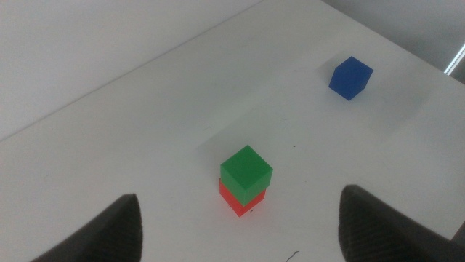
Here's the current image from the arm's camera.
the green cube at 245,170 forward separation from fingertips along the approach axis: 27.8 centimetres.
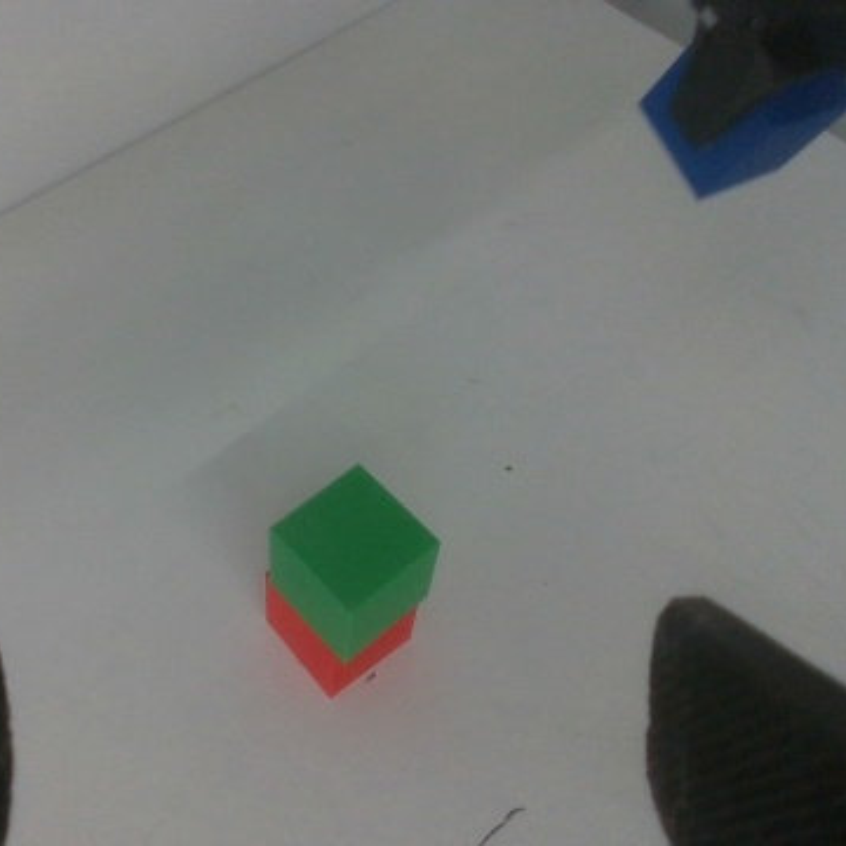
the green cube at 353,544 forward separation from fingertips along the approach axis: 27.7 centimetres.
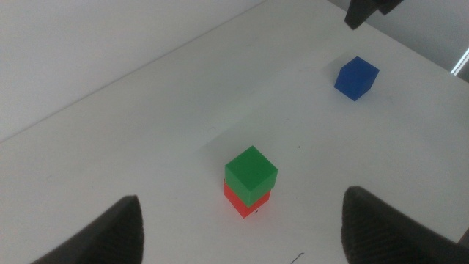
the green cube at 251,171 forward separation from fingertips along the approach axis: 27.3 centimetres.
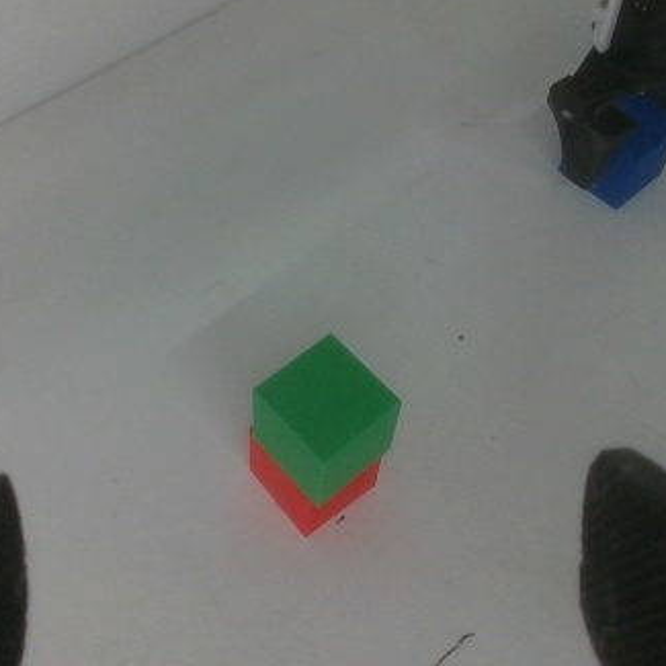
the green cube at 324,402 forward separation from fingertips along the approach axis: 27.7 centimetres.
